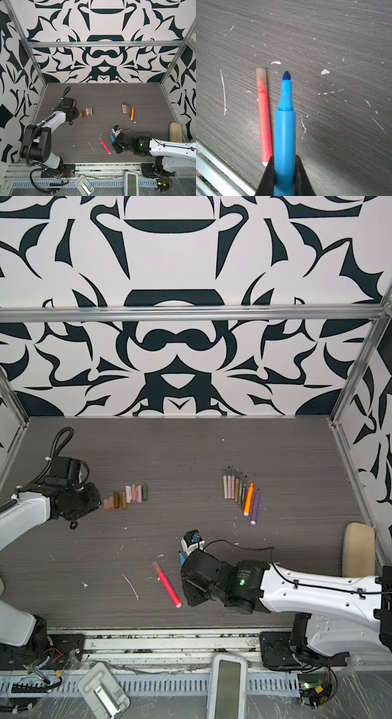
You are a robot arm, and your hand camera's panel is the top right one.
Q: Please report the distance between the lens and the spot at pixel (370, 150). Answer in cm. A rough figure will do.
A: It's roughly 14 centimeters from the lens.
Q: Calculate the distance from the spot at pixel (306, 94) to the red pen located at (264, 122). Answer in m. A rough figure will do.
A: Estimated: 0.07 meters.
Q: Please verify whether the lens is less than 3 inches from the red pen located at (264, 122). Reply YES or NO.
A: NO.
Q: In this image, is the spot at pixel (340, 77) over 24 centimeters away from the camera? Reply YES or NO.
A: NO.
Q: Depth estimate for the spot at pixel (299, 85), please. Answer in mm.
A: 163 millimeters, roughly.
